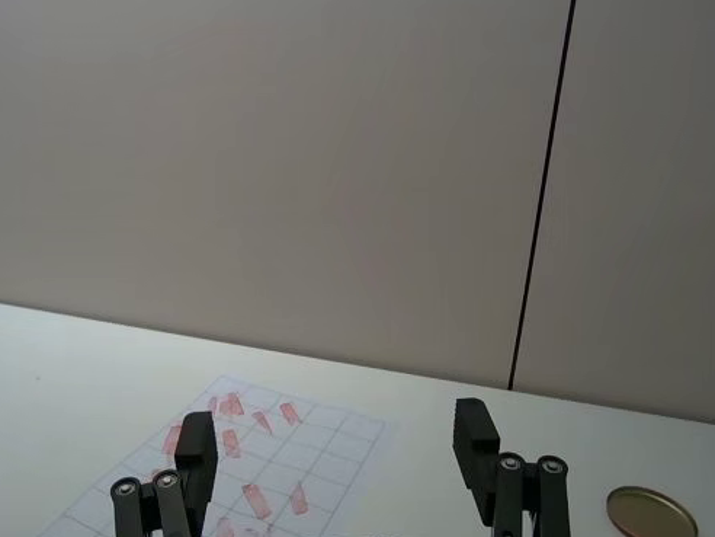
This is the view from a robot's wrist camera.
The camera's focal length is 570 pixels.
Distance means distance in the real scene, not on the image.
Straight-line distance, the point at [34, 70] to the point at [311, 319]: 44.5 cm.
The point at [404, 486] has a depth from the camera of 50.2 cm.
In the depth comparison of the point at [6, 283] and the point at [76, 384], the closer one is the point at [76, 384].
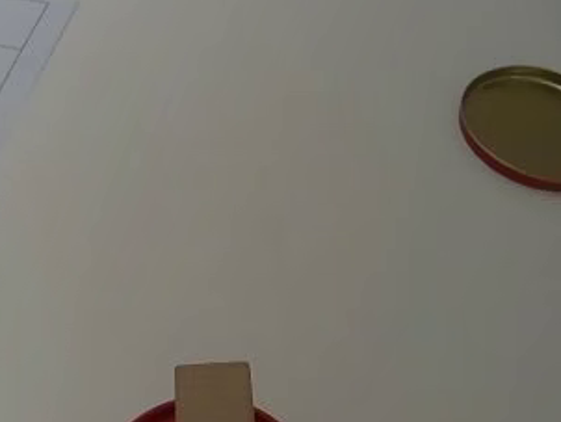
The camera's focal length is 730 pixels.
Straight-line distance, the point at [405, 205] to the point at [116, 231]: 11.4 cm.
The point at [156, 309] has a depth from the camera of 25.7 cm.
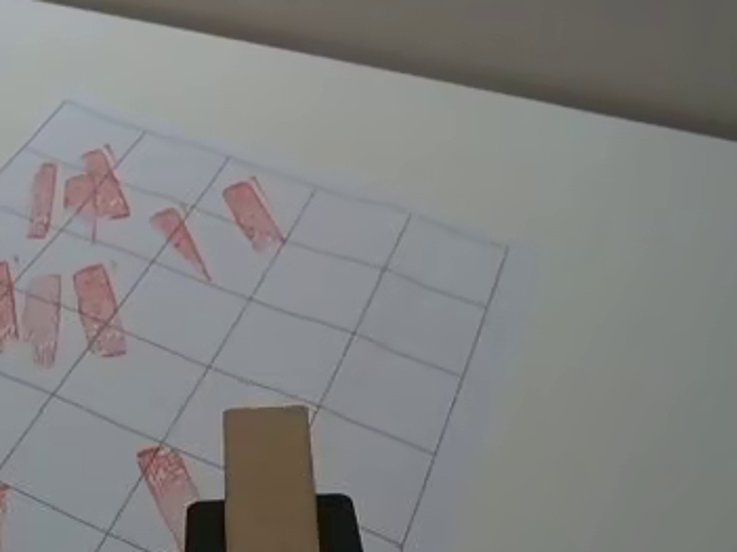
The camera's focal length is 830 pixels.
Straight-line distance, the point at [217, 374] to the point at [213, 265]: 4.7 cm.
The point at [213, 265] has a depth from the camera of 30.6 cm.
